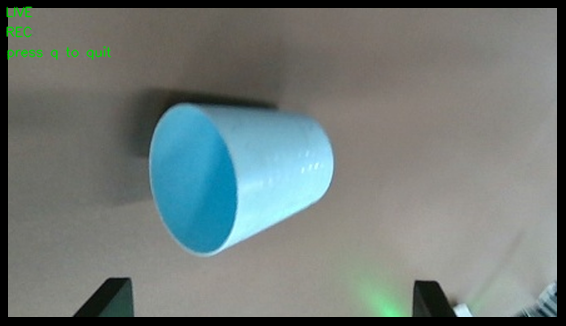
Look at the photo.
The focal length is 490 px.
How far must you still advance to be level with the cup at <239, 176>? 6.0 centimetres
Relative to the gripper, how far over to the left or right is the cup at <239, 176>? Left: 1.9 centimetres
